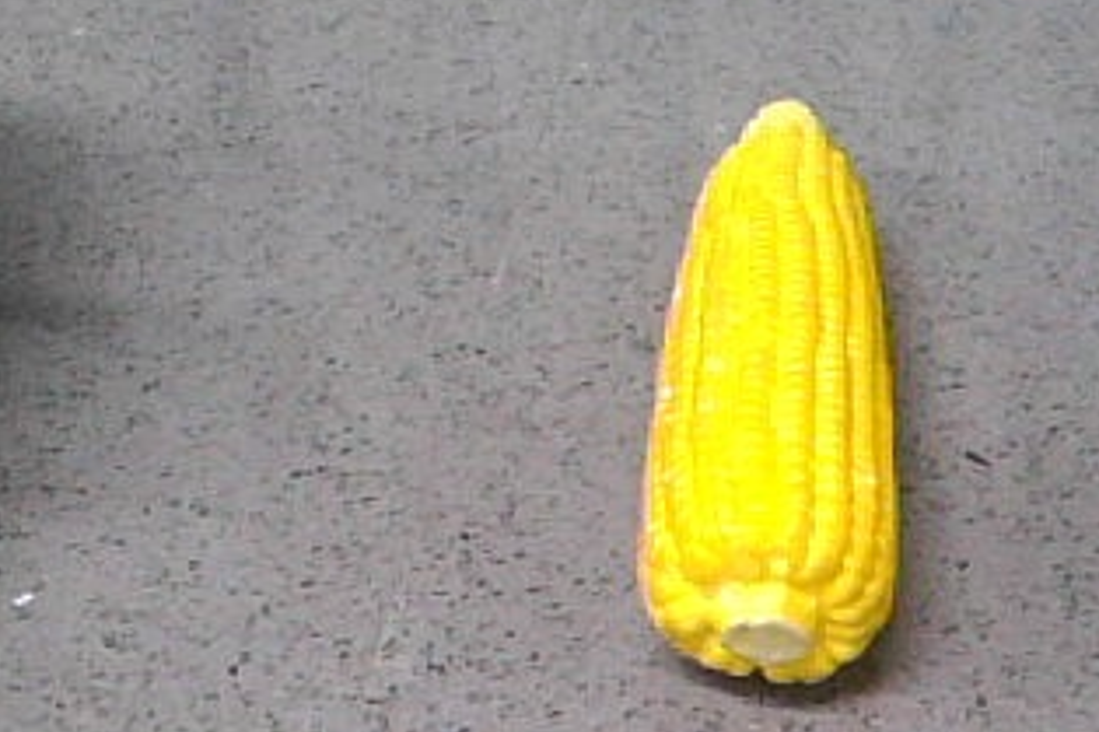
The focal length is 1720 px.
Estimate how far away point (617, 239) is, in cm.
46.2
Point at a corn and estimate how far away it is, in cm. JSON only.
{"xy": [768, 520], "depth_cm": 32.5}
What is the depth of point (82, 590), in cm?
37.8
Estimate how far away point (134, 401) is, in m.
0.422
